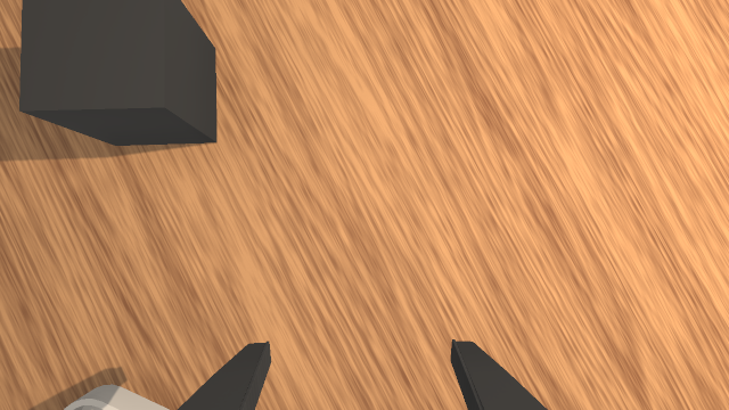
Q: Please say if the spot at (622, 213) is on the left or right of the tool.
A: right
Q: left or right of the jaws: the cube at (119, 71)
A: left
Q: Move the jaws to point at the spot at (509, 46): how far each way (cm)? A rough figure will do.
A: right: 9 and up: 10
Q: Compared with the jaws, is the spot at (170, 328) on the left or the right?
A: left
Q: How much more forward travel do the fingers need to be level with the cube at (119, 71) (cm)? A rough figure will do. Number only.
A: 7
